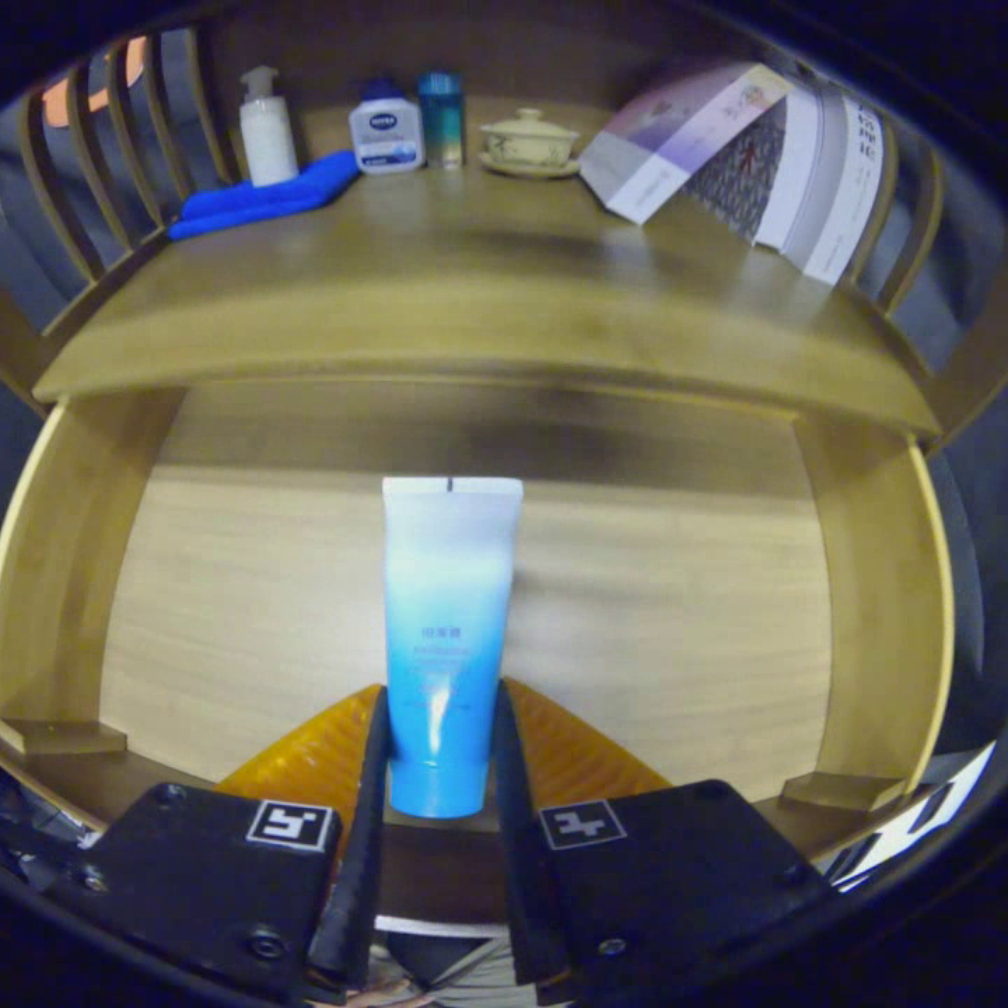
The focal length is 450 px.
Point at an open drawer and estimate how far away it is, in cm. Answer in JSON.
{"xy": [242, 604], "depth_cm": 23.5}
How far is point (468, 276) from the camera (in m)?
0.183
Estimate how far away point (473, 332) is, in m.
0.161
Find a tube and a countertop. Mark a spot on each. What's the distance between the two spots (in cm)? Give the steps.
Tube: pixel (448, 630), depth ≈ 11.5 cm
Countertop: pixel (466, 286), depth ≈ 17.8 cm
Offset in the image plane ≈ 15.2 cm
Depth offset = 17.8 - 11.5 = 6.3 cm
Distance = √(offset in the image plane² + depth offset²) = √(15.2² + 6.3²) = 16.5 cm
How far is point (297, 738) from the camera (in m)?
0.099
